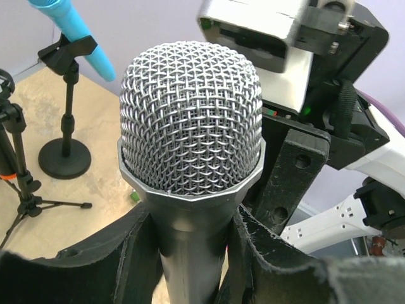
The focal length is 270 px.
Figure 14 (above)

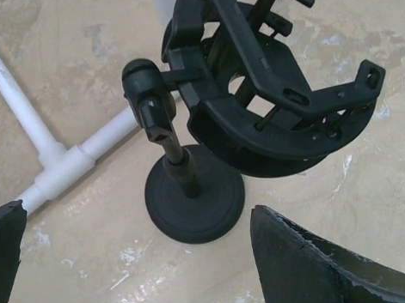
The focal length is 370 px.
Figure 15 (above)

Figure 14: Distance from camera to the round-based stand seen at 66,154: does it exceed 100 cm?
no
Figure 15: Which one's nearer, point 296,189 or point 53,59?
Looking at point 296,189 and point 53,59, the camera sits closer to point 296,189.
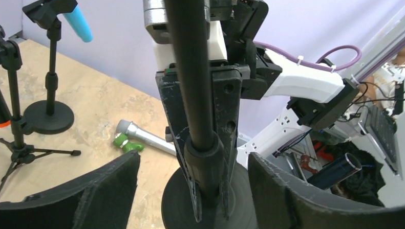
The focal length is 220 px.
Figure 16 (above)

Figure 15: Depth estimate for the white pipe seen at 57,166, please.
The z-distance from the camera to the white pipe seen at 57,166 is 40.4 cm.
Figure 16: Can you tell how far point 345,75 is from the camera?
Point 345,75 is at a depth of 72.0 cm.
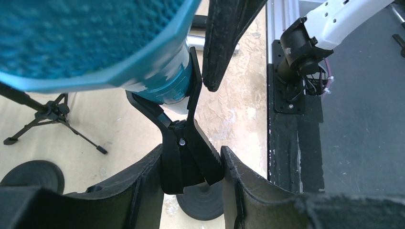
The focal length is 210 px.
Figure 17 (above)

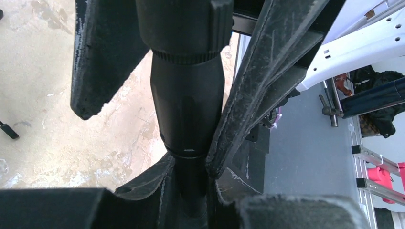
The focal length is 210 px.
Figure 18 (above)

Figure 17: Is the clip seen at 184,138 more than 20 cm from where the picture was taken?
no
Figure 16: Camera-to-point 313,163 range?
The camera is separated from point 313,163 by 101.1 cm.
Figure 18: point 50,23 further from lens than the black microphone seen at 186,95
yes
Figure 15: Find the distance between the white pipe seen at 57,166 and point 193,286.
The actual distance between the white pipe seen at 57,166 and point 193,286 is close to 20.0 cm.
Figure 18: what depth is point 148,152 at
Relative to the camera, point 148,152 sits at a depth of 36.4 cm.
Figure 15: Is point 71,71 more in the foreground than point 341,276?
no
